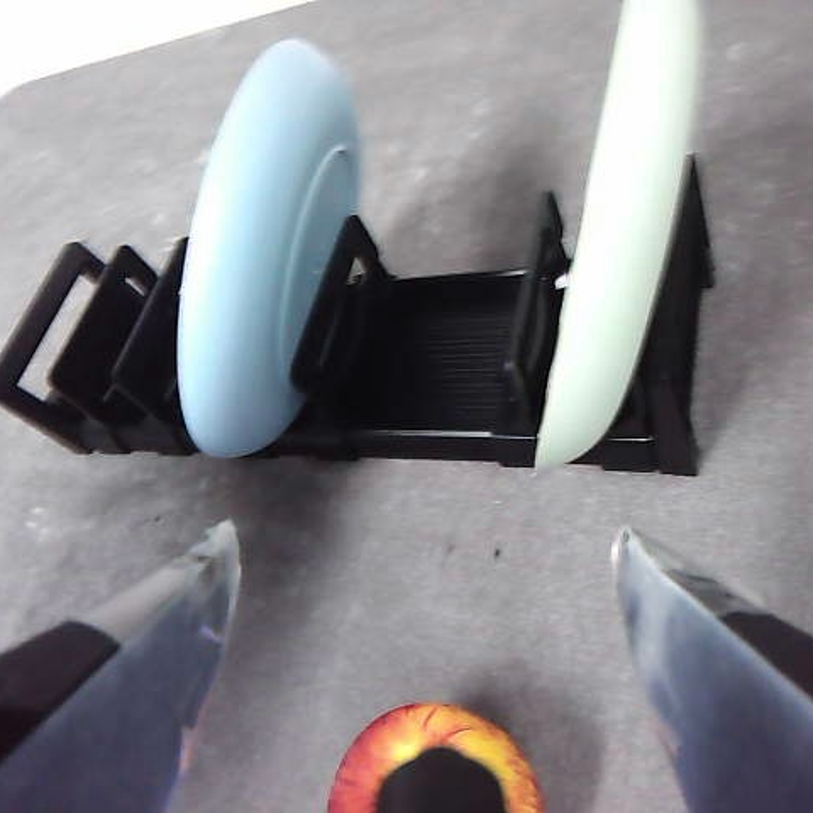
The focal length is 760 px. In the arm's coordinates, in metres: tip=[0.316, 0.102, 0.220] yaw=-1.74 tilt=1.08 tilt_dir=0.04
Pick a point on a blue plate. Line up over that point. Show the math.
Blue plate: at (276, 195)
Spot straight below the gripper: (622, 799)
Offset right in the image ≈ -0.077 m
Offset up in the image ≈ 0.181 m
Image right, in the arm's axes = (cos(yaw), sin(yaw)) = (cos(-1.74), sin(-1.74)) = (-0.168, -0.986)
Image up, in the arm's axes = (-sin(yaw), cos(yaw)) = (0.986, -0.168)
Move = offset right * image right + offset up * image up = -0.077 * (-0.168, -0.986) + 0.181 * (0.986, -0.168) = (0.191, 0.046) m
Goal = tip + move = (0.316, 0.102) + (0.191, 0.046) = (0.507, 0.148) m
Length of the move = sqrt(0.191^2 + 0.046^2) = 0.196 m
Lined up before moving (within 0.02 m)? 0.196 >= 0.02, so no
